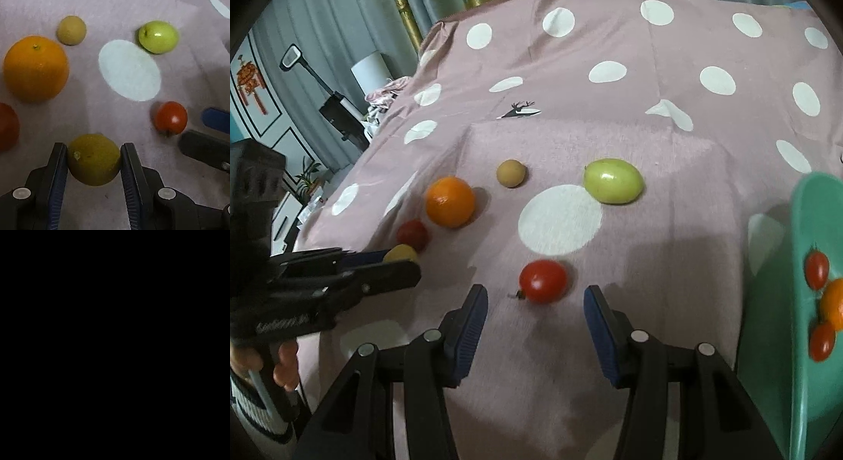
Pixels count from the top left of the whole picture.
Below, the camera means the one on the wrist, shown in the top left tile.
Which one is deeper in the image, the small yellow-green fruit at (94,169) or the small brown fruit at (71,30)?
=> small brown fruit
What's the distance from my viewpoint to the green fruit at (158,36) (metres)? Just the number.
=> 0.224
For a two-finger grasp, how wide is the small brown fruit at (71,30) (metres)? Just the number.
=> 0.026
